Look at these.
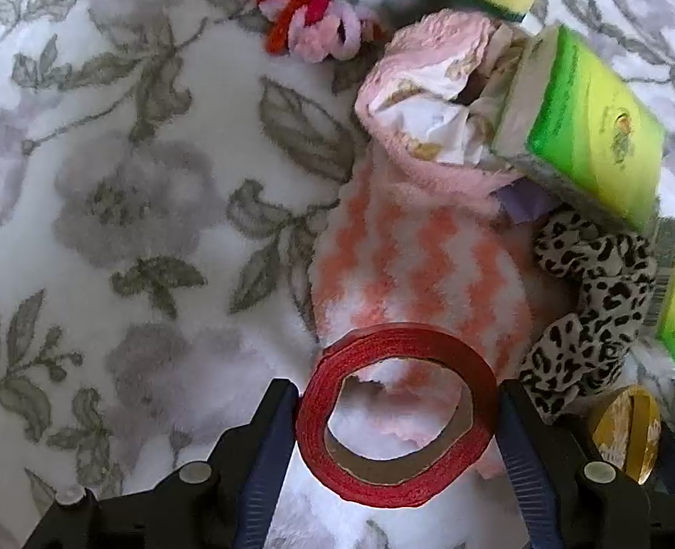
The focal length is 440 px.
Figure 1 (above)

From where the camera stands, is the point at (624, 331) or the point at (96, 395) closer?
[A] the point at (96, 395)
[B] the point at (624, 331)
[B]

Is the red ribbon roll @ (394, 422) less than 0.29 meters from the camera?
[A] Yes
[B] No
[A]

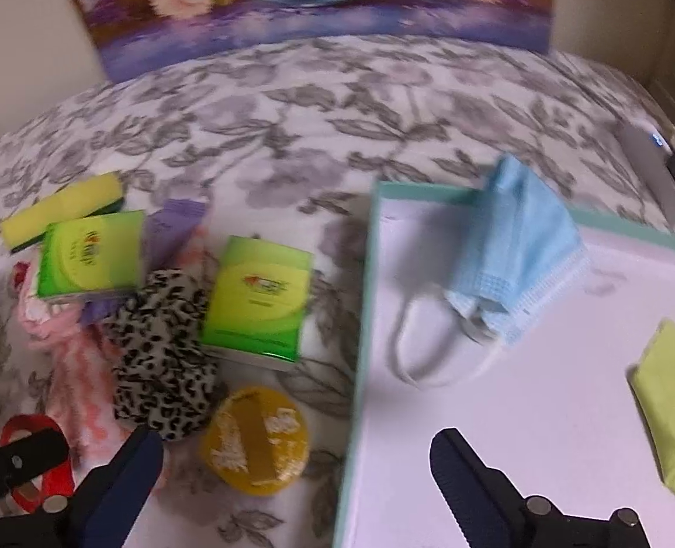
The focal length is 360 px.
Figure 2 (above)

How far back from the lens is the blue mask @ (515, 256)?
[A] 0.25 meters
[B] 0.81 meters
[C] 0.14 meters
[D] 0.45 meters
[C]

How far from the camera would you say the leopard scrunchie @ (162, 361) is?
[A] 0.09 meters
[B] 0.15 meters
[B]

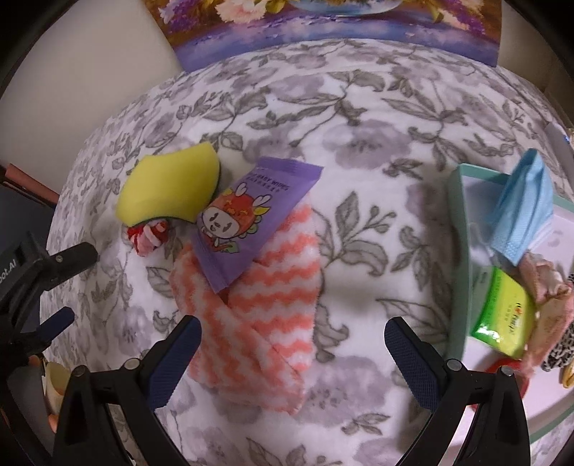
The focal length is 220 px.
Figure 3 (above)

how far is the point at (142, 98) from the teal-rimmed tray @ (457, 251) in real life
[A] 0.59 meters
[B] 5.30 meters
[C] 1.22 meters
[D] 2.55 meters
[A]

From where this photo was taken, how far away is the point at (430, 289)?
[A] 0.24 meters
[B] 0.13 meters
[B]

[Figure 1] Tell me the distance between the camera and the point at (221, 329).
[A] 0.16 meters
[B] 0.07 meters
[A]

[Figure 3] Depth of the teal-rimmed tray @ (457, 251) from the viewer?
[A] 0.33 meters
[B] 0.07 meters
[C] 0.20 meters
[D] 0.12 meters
[D]

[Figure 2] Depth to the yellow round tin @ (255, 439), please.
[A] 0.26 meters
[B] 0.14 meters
[B]

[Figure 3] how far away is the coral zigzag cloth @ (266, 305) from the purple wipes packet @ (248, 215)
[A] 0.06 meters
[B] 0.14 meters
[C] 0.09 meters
[A]

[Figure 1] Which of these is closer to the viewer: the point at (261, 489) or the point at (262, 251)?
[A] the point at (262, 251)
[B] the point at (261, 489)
[B]

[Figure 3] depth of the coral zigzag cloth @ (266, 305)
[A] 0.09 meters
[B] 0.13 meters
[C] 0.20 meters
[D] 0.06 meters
[B]

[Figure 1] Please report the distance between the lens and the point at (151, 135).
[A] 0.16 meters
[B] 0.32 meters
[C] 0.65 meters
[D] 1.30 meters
[A]

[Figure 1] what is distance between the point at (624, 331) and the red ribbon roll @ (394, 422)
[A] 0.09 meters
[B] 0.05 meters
[A]

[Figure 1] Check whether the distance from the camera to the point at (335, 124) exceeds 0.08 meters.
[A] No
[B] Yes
[B]

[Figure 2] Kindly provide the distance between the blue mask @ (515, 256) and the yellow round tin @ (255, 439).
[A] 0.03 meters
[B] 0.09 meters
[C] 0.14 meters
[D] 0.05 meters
[C]

